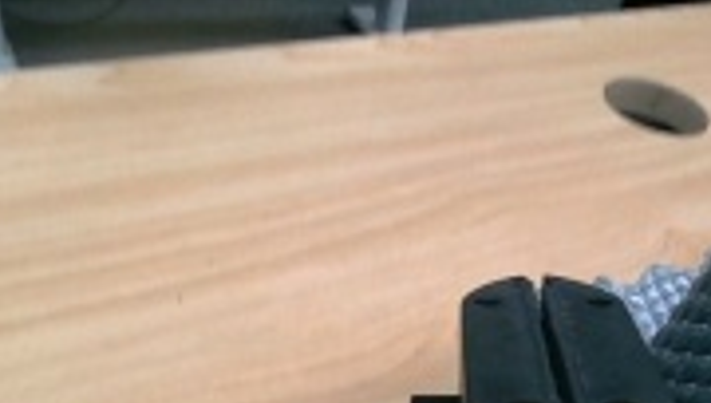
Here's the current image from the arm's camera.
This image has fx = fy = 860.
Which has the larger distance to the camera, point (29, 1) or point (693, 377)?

point (29, 1)

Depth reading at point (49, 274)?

approx. 24.2 centimetres

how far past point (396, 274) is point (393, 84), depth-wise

approx. 9.6 centimetres

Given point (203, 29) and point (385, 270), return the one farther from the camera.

point (203, 29)

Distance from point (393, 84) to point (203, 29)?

approx. 141.0 centimetres

